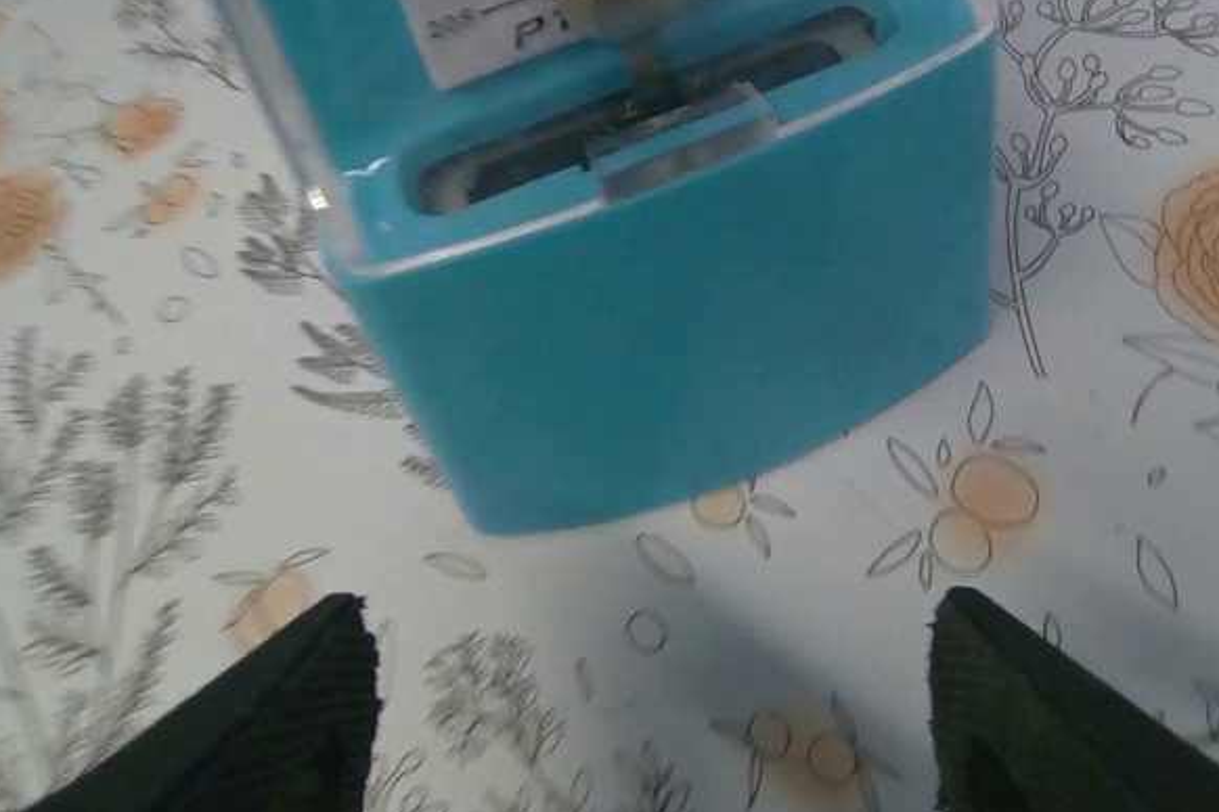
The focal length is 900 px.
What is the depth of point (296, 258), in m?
0.182
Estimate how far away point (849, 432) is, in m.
0.146
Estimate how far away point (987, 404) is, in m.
0.145
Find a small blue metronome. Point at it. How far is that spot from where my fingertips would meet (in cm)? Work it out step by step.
Where the fingertips would meet: at (658, 650), depth ≈ 9.5 cm
Small blue metronome: at (614, 34), depth ≈ 9.3 cm
Forward = object depth - fingertip depth = 9.3 - 9.5 = -0.2 cm
Right of the fingertips ≈ -0.5 cm
Down from the fingertips ≈ -6.4 cm
Straight-line distance = √(forward² + right² + down²) = √((-0.2)² + (-0.5)² + (-6.4)²) = 6.4 cm
